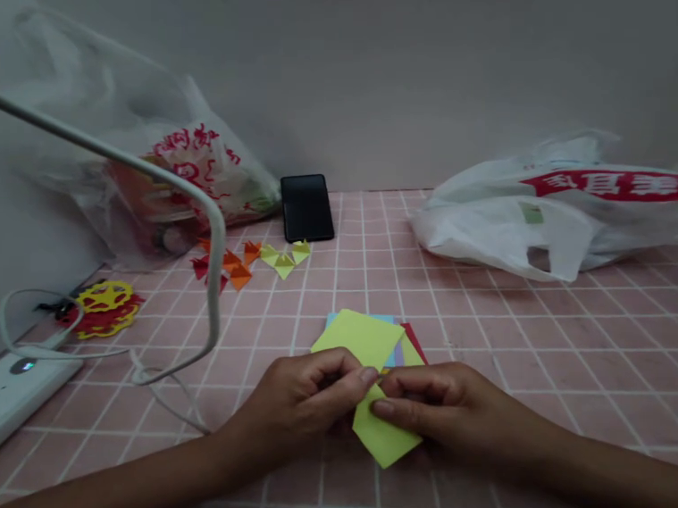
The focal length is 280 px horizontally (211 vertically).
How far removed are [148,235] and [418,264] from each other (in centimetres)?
36.9

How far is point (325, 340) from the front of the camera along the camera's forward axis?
10.92 inches

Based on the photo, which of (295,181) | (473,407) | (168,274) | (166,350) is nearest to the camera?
(473,407)

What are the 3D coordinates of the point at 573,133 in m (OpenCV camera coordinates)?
(0.365, -0.247, 0.450)

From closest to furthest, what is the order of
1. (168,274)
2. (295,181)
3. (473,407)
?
(473,407) → (168,274) → (295,181)

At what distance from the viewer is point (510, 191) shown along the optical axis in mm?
376

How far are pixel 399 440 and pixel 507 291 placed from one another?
0.249 m

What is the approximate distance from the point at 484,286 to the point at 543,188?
18.0 cm

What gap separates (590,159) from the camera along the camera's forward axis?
0.456m

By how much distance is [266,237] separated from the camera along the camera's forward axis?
45.4 centimetres

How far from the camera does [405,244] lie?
1.368 ft

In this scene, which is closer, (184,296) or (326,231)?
(184,296)

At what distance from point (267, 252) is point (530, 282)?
0.356m

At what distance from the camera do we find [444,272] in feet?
1.199

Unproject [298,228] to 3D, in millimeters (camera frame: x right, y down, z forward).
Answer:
(-63, -52, 437)

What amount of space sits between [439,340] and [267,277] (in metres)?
0.233

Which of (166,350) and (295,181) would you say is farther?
(295,181)

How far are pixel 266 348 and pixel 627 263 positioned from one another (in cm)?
47.4

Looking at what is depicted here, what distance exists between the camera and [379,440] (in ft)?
0.585

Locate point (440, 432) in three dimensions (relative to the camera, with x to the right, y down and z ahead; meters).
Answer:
(0.062, 0.145, 0.161)

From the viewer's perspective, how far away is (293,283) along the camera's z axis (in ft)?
1.194

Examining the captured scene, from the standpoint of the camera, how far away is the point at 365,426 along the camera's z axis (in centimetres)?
18.3
